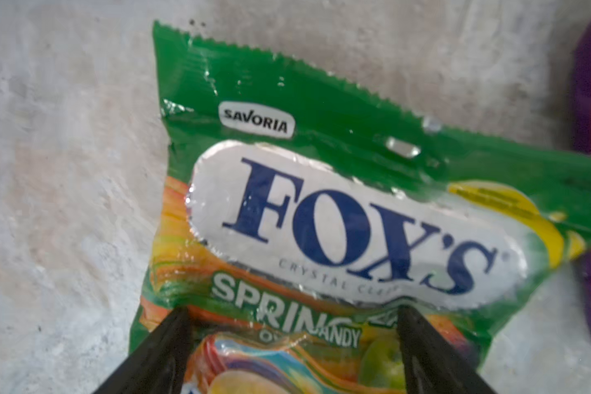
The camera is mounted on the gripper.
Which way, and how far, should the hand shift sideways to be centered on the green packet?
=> Right by 1.2cm.
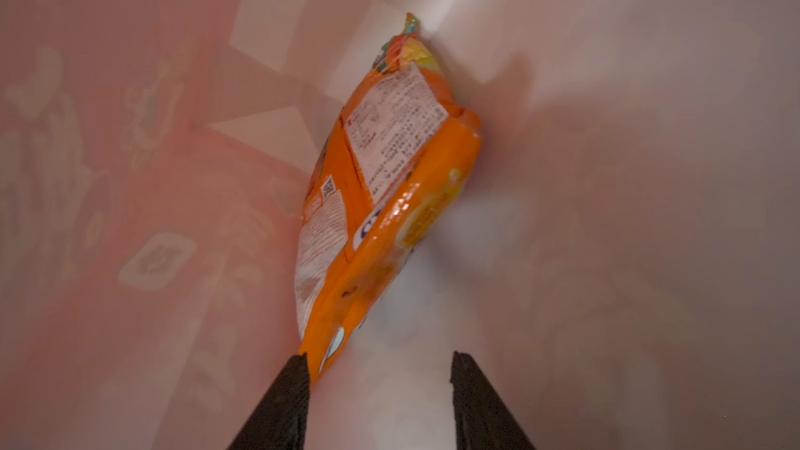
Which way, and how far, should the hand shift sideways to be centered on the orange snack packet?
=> Left by 0.3cm.
